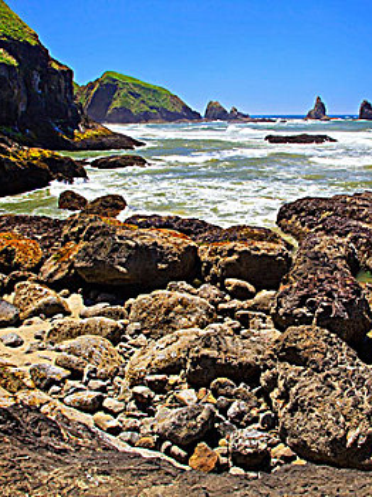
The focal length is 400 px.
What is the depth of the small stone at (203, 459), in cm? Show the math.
Opposite edges: (205, 443), (191, 468)
Real size ≈ 22.1 cm
Size in pixels = √((205 − 191)² + (468 − 443)²) = 29 px
Depth = focal length × real size / size in pixels = 400 × 22.1 / 29 = 304.8 cm
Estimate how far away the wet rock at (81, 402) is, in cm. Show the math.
Opposite edges: (63, 398), (101, 405)
Real size ≈ 34.7 cm
Size in pixels = √((101 − 63)² + (405 − 398)²) = 39 px
Depth = focal length × real size / size in pixels = 400 × 34.7 / 39 = 355.9 cm
